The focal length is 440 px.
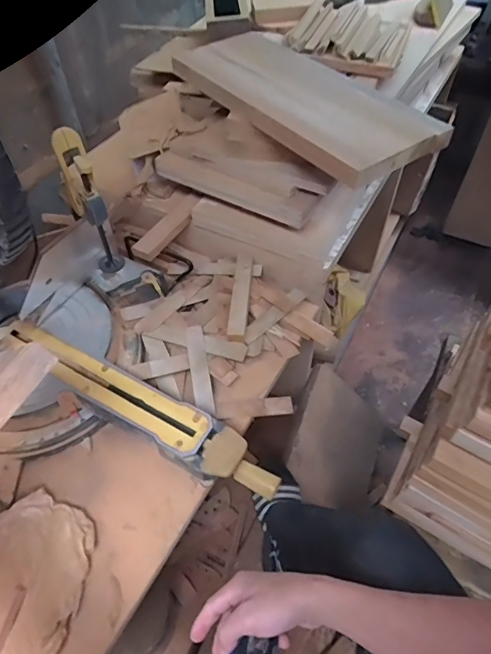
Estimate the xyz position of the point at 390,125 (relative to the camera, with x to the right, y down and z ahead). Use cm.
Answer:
(24.7, -34.4, 74.3)

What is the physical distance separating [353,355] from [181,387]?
3.631ft

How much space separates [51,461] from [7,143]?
1.25 m

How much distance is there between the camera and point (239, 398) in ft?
2.72

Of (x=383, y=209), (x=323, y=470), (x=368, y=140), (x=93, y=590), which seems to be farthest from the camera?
(x=383, y=209)

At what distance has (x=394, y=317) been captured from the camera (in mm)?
1940

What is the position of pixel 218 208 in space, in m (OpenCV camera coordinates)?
(-0.059, -0.262, 0.960)

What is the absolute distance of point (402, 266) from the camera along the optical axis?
7.415ft

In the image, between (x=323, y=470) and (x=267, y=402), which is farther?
(x=323, y=470)

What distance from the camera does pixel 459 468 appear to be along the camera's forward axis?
0.70 metres

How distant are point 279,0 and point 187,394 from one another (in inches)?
60.86

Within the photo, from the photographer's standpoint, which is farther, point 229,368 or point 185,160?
point 185,160

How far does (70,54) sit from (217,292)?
4.119ft

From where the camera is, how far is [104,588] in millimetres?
626

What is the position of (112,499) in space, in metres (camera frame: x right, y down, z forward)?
(-0.213, 0.276, 0.695)

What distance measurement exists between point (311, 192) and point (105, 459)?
2.044 feet

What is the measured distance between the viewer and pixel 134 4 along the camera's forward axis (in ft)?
5.72

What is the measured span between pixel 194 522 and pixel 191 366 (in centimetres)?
60.4

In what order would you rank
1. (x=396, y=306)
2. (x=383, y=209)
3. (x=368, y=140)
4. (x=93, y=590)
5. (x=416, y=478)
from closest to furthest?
(x=93, y=590)
(x=368, y=140)
(x=416, y=478)
(x=383, y=209)
(x=396, y=306)

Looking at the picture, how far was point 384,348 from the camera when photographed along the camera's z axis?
1840mm

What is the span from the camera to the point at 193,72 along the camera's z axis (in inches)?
34.43

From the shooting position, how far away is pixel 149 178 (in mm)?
1012
